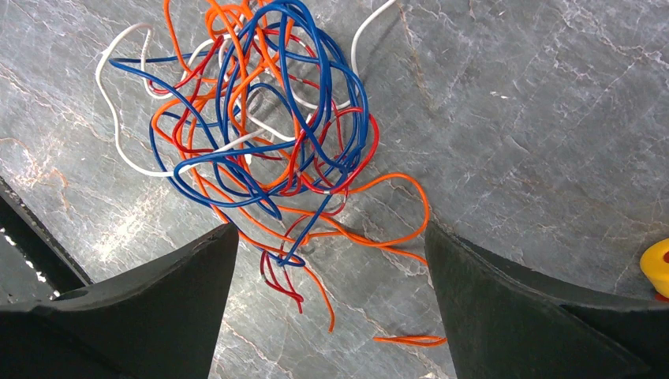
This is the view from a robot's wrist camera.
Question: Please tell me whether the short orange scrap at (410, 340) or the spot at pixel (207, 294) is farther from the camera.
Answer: It's the short orange scrap at (410, 340).

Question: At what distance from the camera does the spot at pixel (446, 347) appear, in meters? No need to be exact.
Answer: Roughly 0.18 m.

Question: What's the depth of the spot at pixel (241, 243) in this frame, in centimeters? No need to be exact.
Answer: The depth is 20 cm.

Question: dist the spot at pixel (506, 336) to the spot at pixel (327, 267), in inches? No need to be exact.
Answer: Roughly 5 in in a straight line.

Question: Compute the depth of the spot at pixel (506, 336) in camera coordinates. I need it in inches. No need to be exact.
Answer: Estimated at 3 in.

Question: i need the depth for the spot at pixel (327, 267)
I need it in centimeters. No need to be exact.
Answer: Depth: 19 cm.

